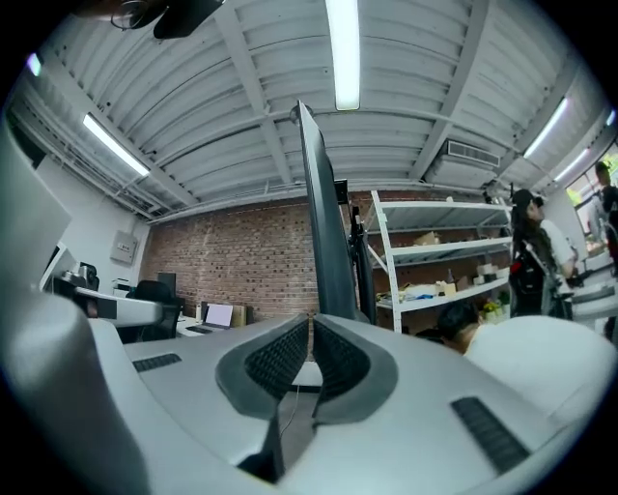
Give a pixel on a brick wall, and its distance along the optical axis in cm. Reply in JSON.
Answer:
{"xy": [241, 261], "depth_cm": 186.6}

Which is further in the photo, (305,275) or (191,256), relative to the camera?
(191,256)

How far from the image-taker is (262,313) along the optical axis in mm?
1607

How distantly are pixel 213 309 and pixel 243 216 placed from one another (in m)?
1.380

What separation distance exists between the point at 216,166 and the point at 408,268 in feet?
9.705

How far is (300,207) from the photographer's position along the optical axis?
2004 millimetres

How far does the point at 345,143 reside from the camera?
1.585 meters

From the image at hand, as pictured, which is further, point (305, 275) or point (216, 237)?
point (216, 237)

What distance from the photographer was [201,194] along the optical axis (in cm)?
237.8

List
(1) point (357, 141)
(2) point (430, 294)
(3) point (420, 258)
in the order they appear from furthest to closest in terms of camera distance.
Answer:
(1) point (357, 141)
(3) point (420, 258)
(2) point (430, 294)

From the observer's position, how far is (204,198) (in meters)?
2.482

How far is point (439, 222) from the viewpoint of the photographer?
1.413 metres

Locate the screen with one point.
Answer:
(323, 222)

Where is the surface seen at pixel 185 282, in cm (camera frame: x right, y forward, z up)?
(-199.4, 189.7, -60.9)

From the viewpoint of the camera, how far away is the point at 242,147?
159.0 cm

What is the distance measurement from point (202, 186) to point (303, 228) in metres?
2.048

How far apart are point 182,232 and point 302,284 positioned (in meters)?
2.519

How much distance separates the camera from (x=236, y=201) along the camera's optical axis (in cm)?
208.4

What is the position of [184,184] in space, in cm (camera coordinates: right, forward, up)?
(-225.5, 204.7, 110.2)
